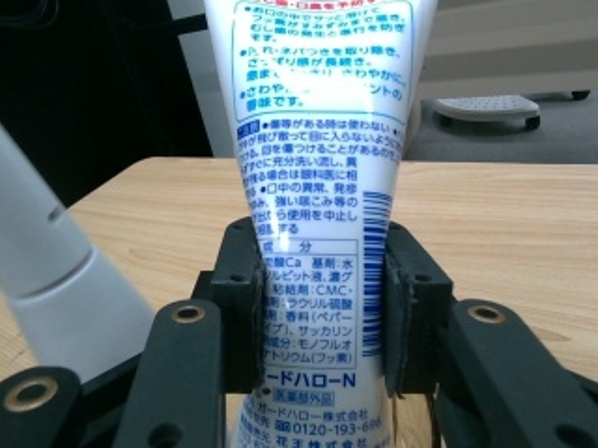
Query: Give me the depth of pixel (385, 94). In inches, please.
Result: That's 3.3 in.
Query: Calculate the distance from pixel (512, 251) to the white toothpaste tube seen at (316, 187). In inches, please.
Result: My estimate is 9.1 in.
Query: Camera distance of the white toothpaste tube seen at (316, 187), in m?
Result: The white toothpaste tube seen at (316, 187) sits about 0.082 m away.
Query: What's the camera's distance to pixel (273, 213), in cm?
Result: Close to 8.4 cm.
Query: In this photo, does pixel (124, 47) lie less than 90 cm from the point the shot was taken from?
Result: No
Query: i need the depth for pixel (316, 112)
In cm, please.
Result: 8.2 cm from the camera.
